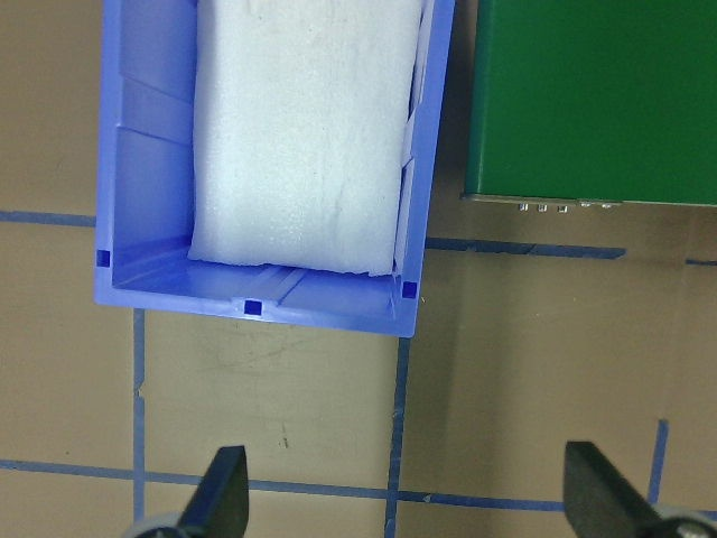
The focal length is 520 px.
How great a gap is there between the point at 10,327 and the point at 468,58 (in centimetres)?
46.9

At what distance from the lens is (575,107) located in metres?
0.36

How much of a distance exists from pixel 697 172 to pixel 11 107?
1.794 feet

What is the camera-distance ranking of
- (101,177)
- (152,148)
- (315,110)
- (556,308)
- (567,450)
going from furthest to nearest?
(556,308) → (315,110) → (152,148) → (101,177) → (567,450)

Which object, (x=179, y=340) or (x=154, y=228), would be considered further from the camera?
(x=179, y=340)

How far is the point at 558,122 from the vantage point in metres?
0.36

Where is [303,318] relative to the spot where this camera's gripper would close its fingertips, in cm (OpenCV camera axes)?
(-4.8, -2.8, 16.0)

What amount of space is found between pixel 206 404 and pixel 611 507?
41.7 centimetres

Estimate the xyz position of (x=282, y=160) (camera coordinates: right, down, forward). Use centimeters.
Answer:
(-6.2, -8.7, 40.9)

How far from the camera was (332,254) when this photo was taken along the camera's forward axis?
1.377ft

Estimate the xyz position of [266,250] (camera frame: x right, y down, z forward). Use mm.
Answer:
(-77, -17, 420)

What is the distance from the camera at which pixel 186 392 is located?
0.48 metres

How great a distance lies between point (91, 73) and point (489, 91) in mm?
328

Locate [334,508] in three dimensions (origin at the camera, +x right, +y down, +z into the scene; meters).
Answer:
(-0.026, 0.223, 0.489)

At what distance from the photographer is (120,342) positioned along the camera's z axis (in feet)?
1.55

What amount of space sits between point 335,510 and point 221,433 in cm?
13.0

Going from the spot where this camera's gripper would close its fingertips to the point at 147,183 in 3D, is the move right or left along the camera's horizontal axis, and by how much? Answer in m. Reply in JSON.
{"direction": "left", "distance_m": 0.158}

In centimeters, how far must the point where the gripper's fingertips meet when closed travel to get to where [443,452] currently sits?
34.2

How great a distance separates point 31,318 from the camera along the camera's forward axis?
0.47 metres

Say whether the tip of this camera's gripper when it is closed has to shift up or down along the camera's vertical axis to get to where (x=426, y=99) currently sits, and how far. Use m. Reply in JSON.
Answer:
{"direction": "up", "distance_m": 0.157}

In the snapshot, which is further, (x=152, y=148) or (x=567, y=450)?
(x=152, y=148)

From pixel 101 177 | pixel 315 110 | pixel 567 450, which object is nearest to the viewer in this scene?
pixel 567 450

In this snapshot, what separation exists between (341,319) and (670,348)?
320 mm

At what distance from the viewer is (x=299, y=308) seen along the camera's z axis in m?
0.32

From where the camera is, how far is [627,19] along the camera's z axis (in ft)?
1.16

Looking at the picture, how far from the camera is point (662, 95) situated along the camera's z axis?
0.36 metres

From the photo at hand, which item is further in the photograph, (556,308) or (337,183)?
(556,308)
